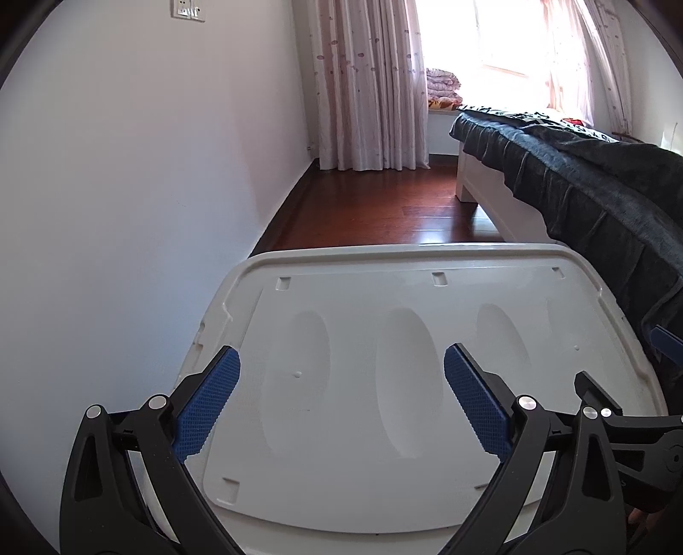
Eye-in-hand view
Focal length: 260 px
**Question:** depth from camera for the spot at pixel [298, 290]
(in cm)
**Answer:** 35.8 centimetres.

**Question:** ok so the white wall at [128, 214] and the spot at pixel [464, 484], which one is further away from the camera in this shot
**Answer:** The white wall at [128, 214].

**Question:** is the spot at pixel [348, 445] more distant from the lens than the white plastic bin lid at [384, 384]
(yes/no)
**Answer:** No.

**Question:** closest to cam between the spot at pixel [312, 200] and the spot at pixel [292, 431]?
**Answer:** The spot at pixel [292, 431].

**Question:** depth from camera for the spot at pixel [319, 207]
(in cm)
**Answer:** 141.2 centimetres.

**Question:** what depth is the spot at pixel [345, 348] at
(in cm)
**Answer:** 28.3 centimetres.

